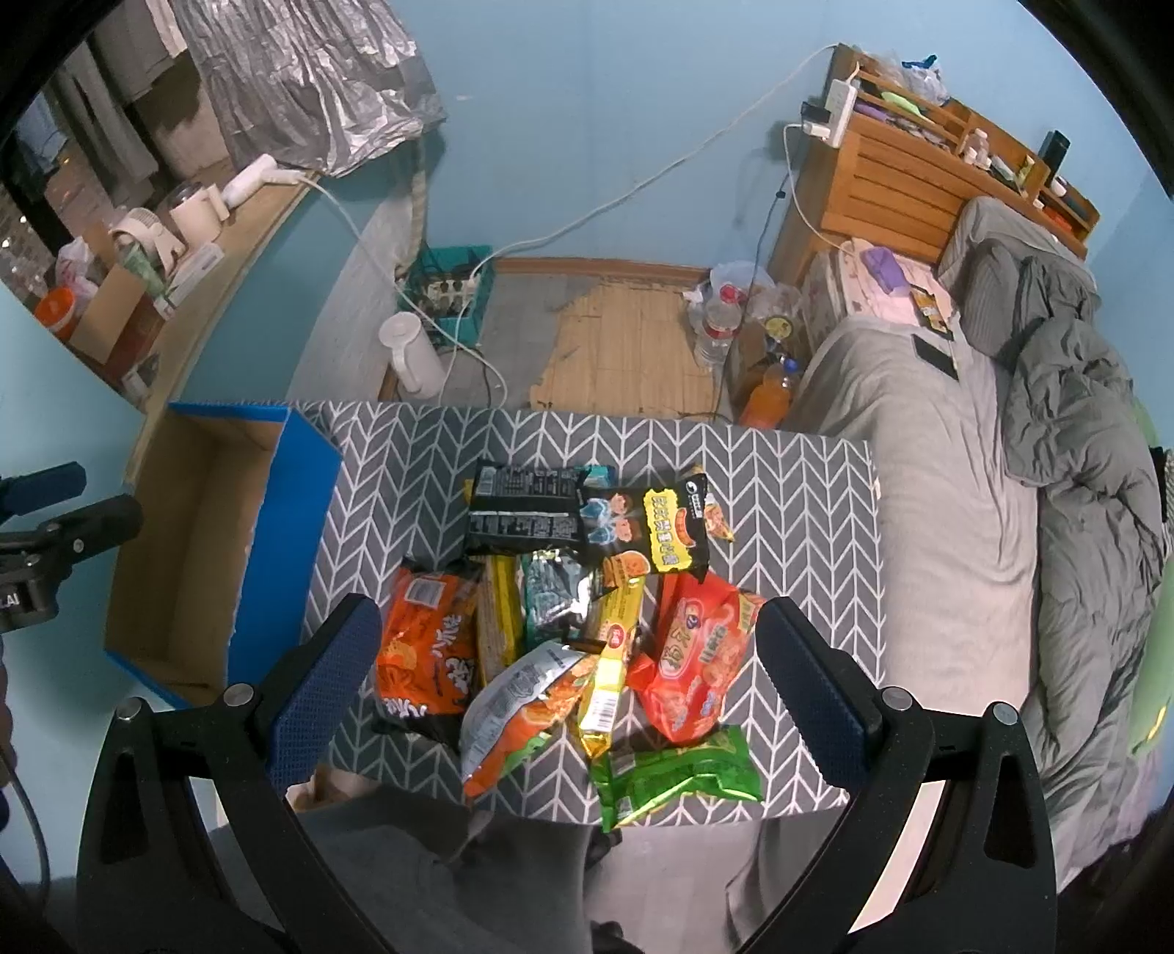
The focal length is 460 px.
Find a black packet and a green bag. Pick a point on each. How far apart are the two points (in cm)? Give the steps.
Black packet: pixel (527, 522), depth ~ 37.1 cm
Green bag: pixel (675, 770), depth ~ 28.7 cm
Gap in the image plane ~ 22.0 cm
Depth gap = 37.1 - 28.7 = 8.4 cm
Straight-line distance = sqrt(gap in the image plane**2 + depth gap**2) = sqrt(22.0**2 + 8.4**2) = 23.5 cm
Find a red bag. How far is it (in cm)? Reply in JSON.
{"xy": [701, 660], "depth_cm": 34.6}
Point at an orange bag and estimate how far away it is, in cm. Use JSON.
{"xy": [425, 646], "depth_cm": 33.1}
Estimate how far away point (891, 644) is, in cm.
54.3
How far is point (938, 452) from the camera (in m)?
0.68
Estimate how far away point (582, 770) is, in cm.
33.3
